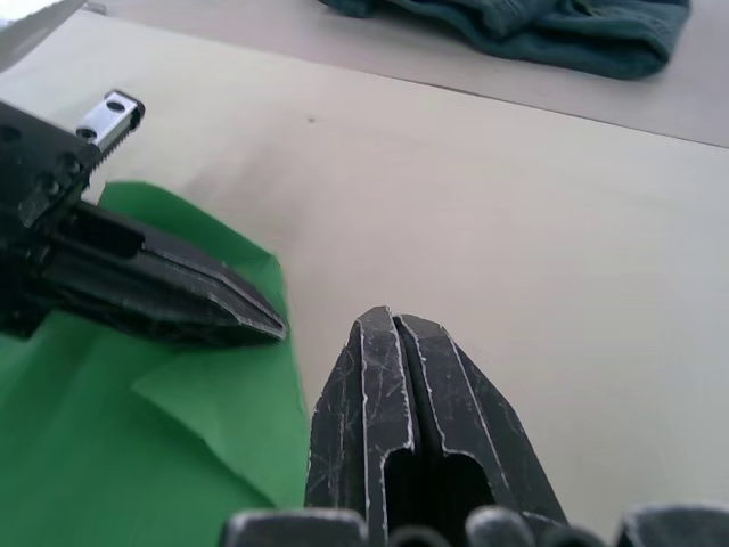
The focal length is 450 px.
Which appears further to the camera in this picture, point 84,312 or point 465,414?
point 84,312

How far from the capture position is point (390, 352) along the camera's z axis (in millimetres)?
73

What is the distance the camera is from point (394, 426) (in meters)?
0.060

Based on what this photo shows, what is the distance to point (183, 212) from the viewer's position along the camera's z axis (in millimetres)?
181

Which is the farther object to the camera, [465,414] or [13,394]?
[13,394]

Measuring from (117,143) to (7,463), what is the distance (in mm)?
114

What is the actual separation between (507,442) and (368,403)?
0.78 inches

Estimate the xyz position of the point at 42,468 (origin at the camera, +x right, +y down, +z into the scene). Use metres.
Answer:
(-0.104, 0.064, 0.142)

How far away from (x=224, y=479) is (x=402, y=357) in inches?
3.52

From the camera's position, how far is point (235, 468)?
0.130m

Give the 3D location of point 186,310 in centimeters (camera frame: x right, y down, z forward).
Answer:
(-5.7, 1.3, 14.2)

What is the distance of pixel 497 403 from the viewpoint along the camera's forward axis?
0.217 ft

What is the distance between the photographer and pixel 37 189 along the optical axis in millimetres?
125

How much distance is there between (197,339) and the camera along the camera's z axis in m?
0.150

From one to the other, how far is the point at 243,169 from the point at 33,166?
0.364ft

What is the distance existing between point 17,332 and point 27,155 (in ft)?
0.183

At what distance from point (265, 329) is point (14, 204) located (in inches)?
3.15

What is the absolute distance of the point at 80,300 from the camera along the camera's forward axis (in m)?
0.132

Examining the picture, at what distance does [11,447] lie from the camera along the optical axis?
14.3 centimetres

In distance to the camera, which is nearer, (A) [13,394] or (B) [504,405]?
(B) [504,405]

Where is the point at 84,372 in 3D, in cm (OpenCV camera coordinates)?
(-9.8, 3.6, 15.4)
